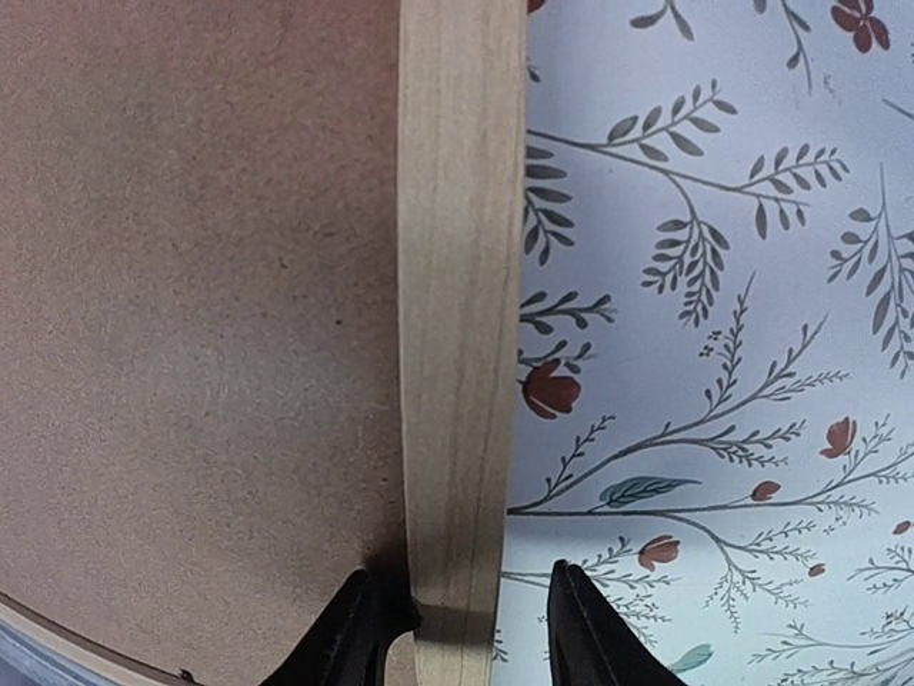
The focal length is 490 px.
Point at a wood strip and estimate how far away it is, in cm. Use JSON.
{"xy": [461, 49], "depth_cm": 6.0}
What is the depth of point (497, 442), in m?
0.08
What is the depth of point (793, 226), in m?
0.09
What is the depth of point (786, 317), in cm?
9.1
